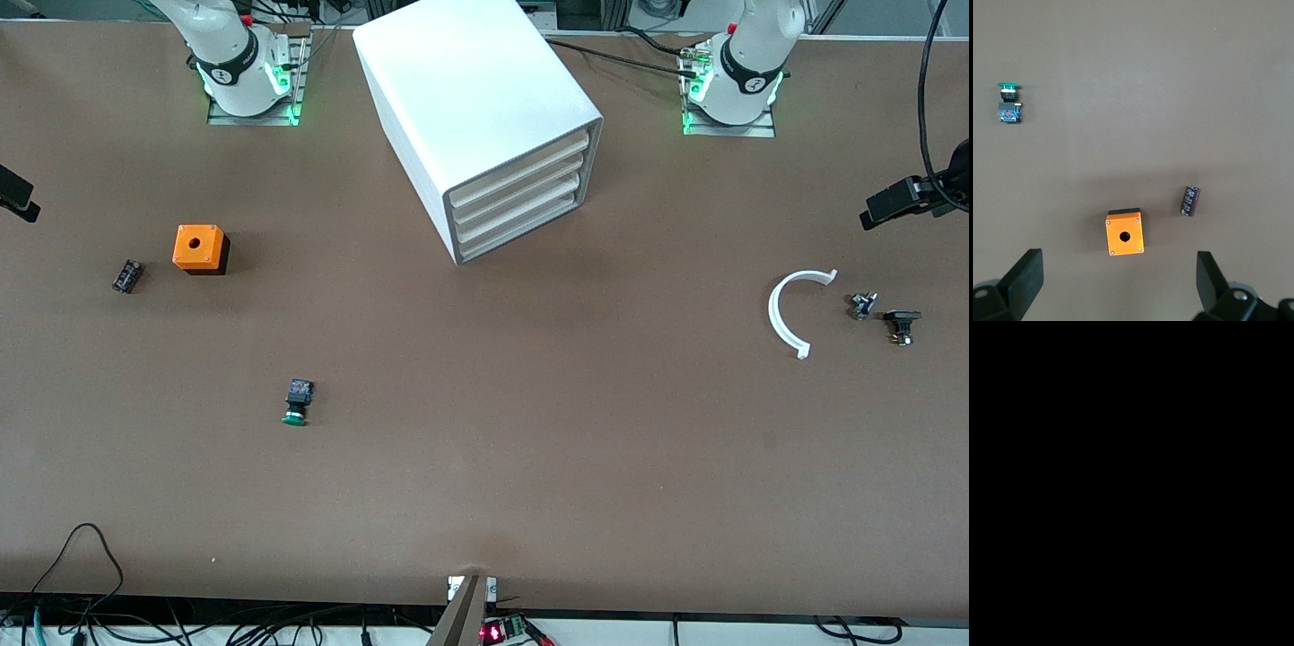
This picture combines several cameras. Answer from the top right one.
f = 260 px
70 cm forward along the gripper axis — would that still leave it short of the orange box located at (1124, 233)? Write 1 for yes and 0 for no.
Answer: 0
